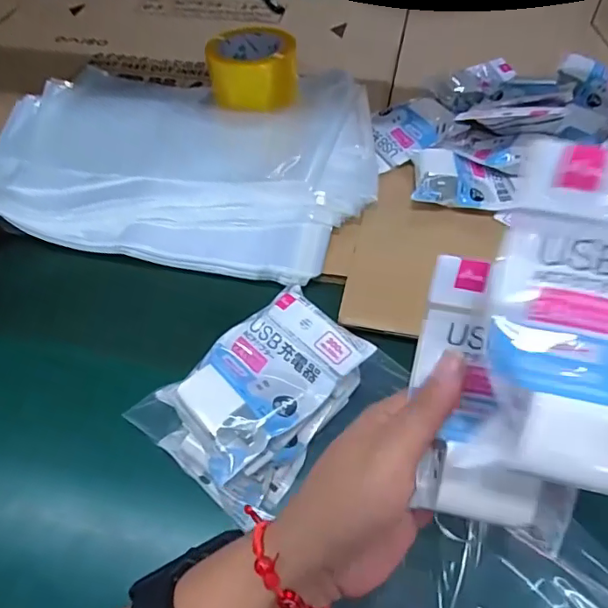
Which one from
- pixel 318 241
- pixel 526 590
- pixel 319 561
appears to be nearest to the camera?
pixel 319 561

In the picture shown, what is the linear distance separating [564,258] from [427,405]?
3.47 inches

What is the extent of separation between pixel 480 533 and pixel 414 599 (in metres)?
0.062

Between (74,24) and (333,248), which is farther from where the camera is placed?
(74,24)

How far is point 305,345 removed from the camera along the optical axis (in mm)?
369

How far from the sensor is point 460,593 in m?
0.322

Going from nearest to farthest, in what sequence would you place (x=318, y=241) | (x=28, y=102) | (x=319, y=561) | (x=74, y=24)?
(x=319, y=561) → (x=318, y=241) → (x=28, y=102) → (x=74, y=24)

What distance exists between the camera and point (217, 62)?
59.2cm

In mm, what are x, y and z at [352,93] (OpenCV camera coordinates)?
(58, -249, 596)

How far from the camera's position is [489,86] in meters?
0.624

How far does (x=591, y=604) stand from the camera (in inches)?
12.76

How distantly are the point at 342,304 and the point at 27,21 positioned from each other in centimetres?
69.1

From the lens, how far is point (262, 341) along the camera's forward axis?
378 millimetres

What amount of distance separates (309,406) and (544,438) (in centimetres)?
18.1

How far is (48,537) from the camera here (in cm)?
111.6

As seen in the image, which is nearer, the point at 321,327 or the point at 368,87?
the point at 321,327

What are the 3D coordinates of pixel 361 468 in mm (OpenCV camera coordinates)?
(26, 73, 224)

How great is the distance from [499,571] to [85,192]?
1.599 feet

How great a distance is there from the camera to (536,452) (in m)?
0.195

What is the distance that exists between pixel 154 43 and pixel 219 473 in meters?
0.637

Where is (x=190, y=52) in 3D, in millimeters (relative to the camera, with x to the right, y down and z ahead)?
(-160, -355, 709)

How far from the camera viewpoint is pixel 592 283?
0.612ft

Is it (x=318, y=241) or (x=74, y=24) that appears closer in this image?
(x=318, y=241)
